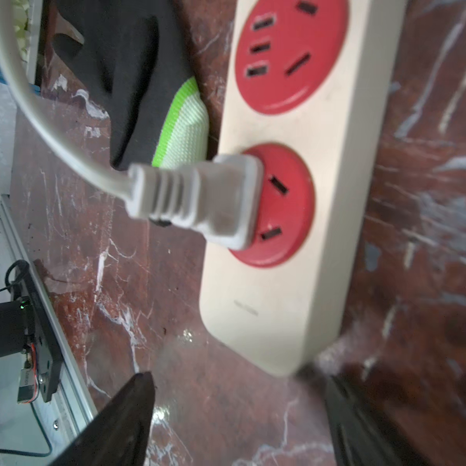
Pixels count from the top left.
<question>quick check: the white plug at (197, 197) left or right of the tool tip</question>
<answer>Left</answer>
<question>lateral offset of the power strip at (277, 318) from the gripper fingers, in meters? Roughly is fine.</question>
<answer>0.01 m right</answer>
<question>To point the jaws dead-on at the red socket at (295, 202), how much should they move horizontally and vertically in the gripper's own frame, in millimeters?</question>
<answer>16 mm right, 62 mm up</answer>
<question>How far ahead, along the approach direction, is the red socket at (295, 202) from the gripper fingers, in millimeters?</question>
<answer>8 mm</answer>
